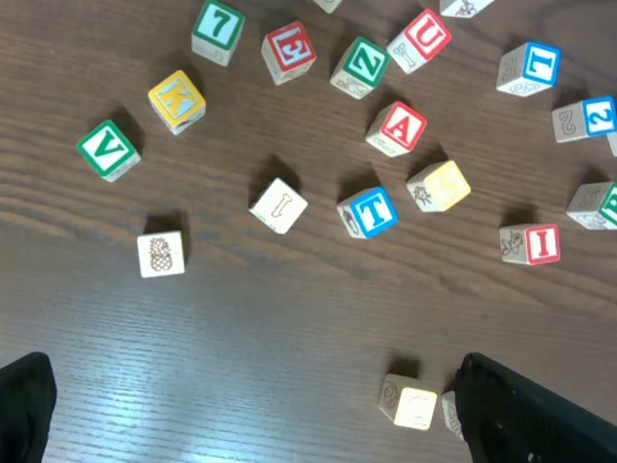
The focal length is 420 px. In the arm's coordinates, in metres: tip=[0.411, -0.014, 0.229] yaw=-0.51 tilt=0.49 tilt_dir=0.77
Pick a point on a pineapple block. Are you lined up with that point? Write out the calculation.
Pineapple block: pixel (161, 255)
Going straight down, the gripper lands at: (203, 277)
Offset right in the picture: about -0.031 m
Offset up in the picture: about 0.019 m
Picture right, in the arm's axes = (cos(yaw), sin(yaw)) = (cos(-0.51), sin(-0.51)) = (0.873, -0.488)
Picture up, in the arm's axes = (-sin(yaw), cos(yaw)) = (0.488, 0.873)
Move = offset right * picture right + offset up * picture up = -0.031 * (0.873, -0.488) + 0.019 * (0.488, 0.873) = (-0.018, 0.032) m
New position = tip + move = (0.411, -0.014) + (-0.018, 0.032) = (0.393, 0.018) m
Distance to move = sqrt((-0.018)^2 + 0.032^2) = 0.037 m
Lined up (within 0.02 m)? 0.037 >= 0.02, so no
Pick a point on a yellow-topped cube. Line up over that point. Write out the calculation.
Yellow-topped cube: pixel (178, 102)
Going straight down, the gripper lands at: (203, 277)
Offset right in the picture: about -0.021 m
Offset up in the picture: about 0.127 m
Picture right, in the arm's axes = (cos(yaw), sin(yaw)) = (cos(-0.51), sin(-0.51)) = (0.873, -0.488)
Picture up, in the arm's axes = (-sin(yaw), cos(yaw)) = (0.488, 0.873)
Move = offset right * picture right + offset up * picture up = -0.021 * (0.873, -0.488) + 0.127 * (0.488, 0.873) = (0.044, 0.121) m
New position = tip + move = (0.411, -0.014) + (0.044, 0.121) = (0.455, 0.107) m
Distance to move = sqrt(0.044^2 + 0.121^2) = 0.129 m
Already lined up (within 0.02 m)? 0.129 >= 0.02, so no
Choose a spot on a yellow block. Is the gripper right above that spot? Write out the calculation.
Yellow block: pixel (449, 188)
Going straight down, the gripper lands at: (203, 277)
Offset right in the picture: about 0.186 m
Offset up in the picture: about 0.072 m
Picture right, in the arm's axes = (cos(yaw), sin(yaw)) = (cos(-0.51), sin(-0.51)) = (0.873, -0.488)
Picture up, in the arm's axes = (-sin(yaw), cos(yaw)) = (0.488, 0.873)
Move = offset right * picture right + offset up * picture up = 0.186 * (0.873, -0.488) + 0.072 * (0.488, 0.873) = (0.198, -0.028) m
New position = tip + move = (0.411, -0.014) + (0.198, -0.028) = (0.609, -0.042) m
Distance to move = sqrt(0.198^2 + (-0.028)^2) = 0.200 m
Lined up (within 0.02 m)? 0.200 >= 0.02, so no
